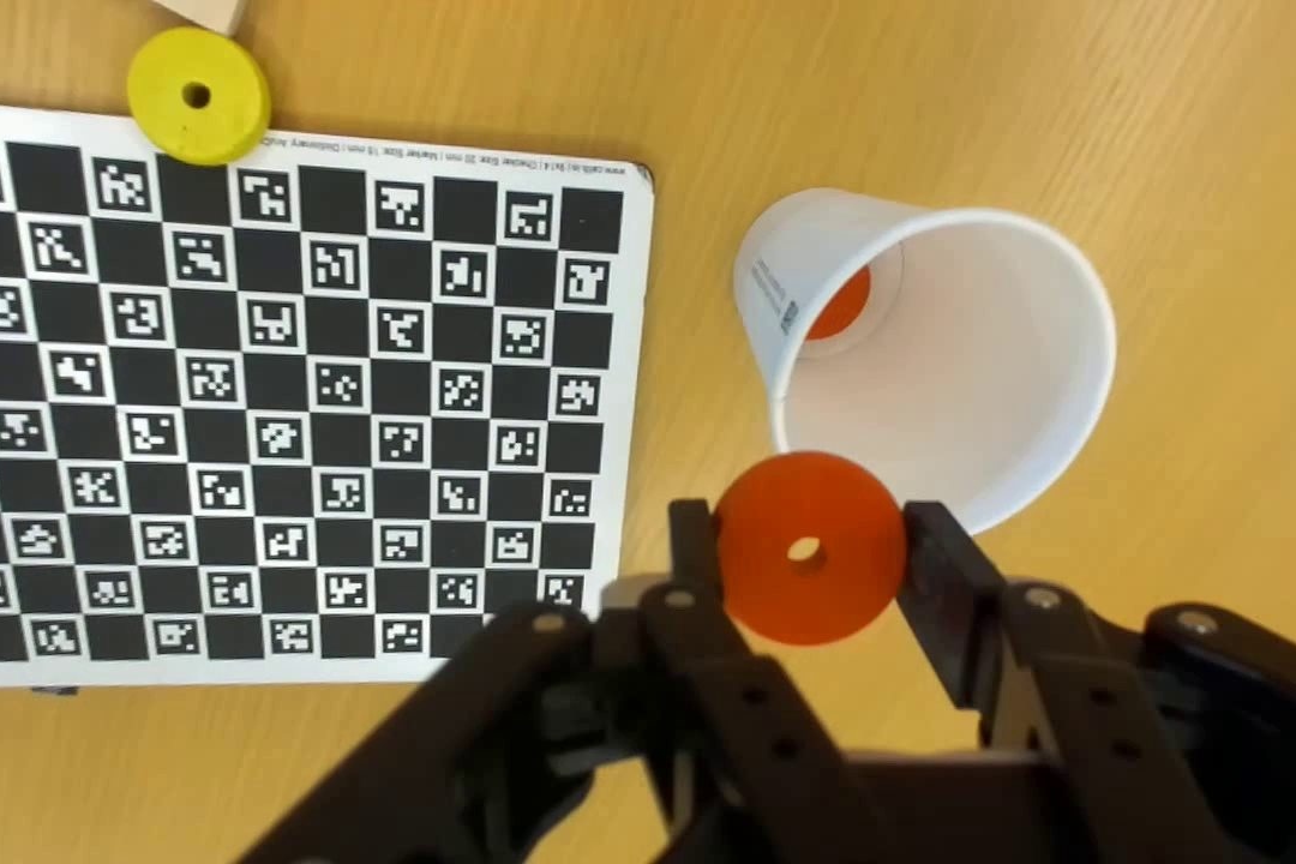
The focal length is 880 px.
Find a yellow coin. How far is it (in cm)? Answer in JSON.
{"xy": [201, 106], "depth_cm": 25.3}
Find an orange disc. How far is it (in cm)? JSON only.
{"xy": [835, 568], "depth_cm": 16.4}
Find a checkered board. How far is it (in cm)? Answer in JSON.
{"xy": [259, 370], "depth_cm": 28.8}
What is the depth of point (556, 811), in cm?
11.6
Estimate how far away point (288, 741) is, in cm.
37.3
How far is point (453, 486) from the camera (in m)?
0.313
